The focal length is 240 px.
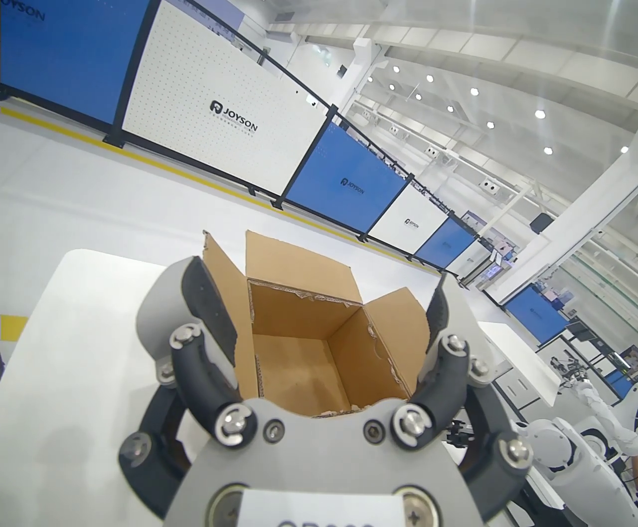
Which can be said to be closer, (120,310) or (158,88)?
(120,310)

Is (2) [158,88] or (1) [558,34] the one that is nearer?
(2) [158,88]

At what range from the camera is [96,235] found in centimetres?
114.8

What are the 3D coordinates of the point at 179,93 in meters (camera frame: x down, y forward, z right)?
(-1.281, 1.707, -1.091)

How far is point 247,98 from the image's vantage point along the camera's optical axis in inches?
74.93

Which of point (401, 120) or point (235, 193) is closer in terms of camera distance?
point (235, 193)

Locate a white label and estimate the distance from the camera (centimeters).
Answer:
(319, 507), 4.8 centimeters

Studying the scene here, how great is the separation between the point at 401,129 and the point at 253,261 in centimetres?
745.0

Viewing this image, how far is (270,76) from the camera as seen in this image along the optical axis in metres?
1.854

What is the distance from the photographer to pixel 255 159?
226.1 cm

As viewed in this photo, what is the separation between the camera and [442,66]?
5.074 meters

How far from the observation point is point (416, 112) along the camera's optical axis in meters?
6.376

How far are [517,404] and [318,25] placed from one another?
8.391 meters

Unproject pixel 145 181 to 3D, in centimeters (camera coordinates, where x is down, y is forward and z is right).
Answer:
(-58.8, 164.7, -128.4)

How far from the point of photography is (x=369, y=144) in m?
2.669

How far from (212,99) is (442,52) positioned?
5.273m

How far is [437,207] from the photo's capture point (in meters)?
3.778

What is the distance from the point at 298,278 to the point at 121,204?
1520 mm
